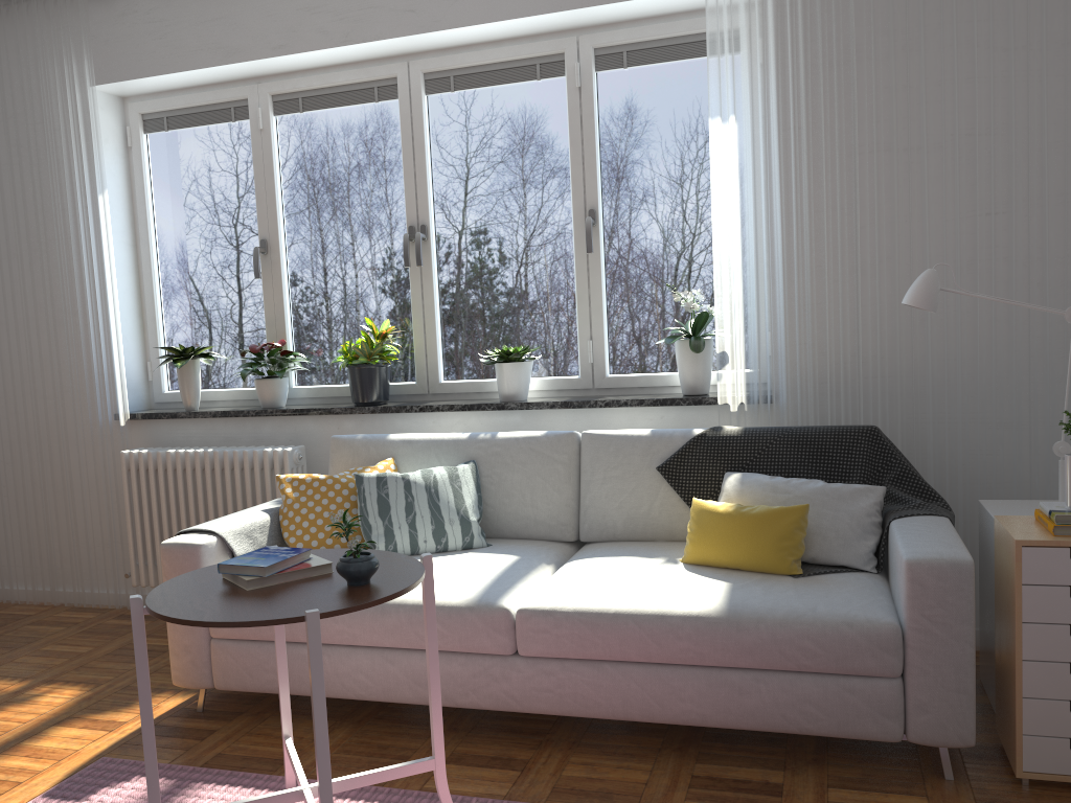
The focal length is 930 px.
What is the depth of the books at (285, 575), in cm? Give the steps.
Edges: (229, 582), (331, 561)
Actual size ≈ 24.3 cm
Size in pixels = √((331 − 229)² + (582 − 561)²) = 104 px
Depth = focal length × actual size / size in pixels = 930 × 24.3 / 104 = 217.3 cm
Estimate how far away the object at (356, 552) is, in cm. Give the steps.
Edges: (347, 508), (360, 586)
Actual size ≈ 17.6 cm
Size in pixels = √((360 − 347)² + (586 − 508)²) = 79 px
Depth = focal length × actual size / size in pixels = 930 × 17.6 / 79 = 207.2 cm
